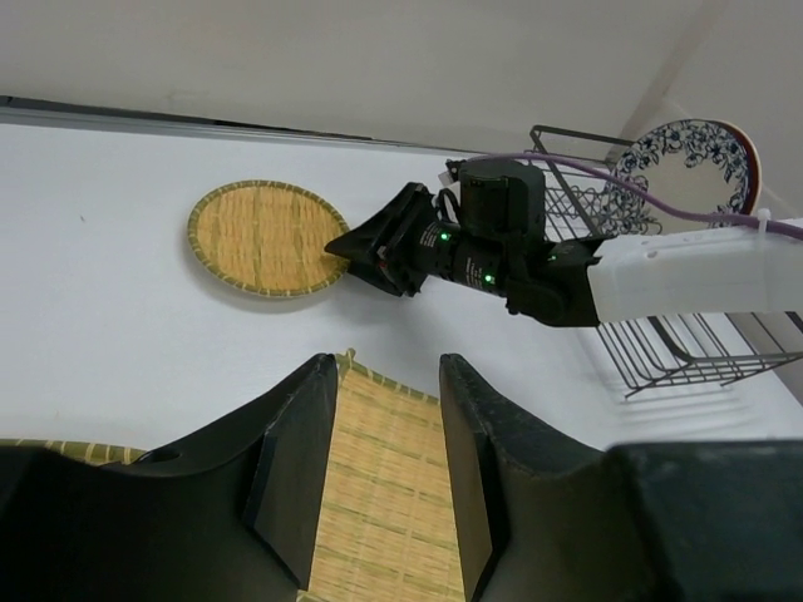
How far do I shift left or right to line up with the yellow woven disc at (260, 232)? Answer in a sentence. The off-center distance of the yellow woven disc at (260, 232) from the gripper centerline is 15.4 centimetres to the left.
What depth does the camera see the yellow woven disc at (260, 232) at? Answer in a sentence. Looking through the camera, the yellow woven disc at (260, 232) is about 54.5 centimetres away.
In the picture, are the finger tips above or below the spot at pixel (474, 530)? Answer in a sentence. The finger tips appear above the spot at pixel (474, 530) in the picture.
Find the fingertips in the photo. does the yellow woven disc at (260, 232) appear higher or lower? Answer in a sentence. In the photo, the yellow woven disc at (260, 232) appears higher than the fingertips.
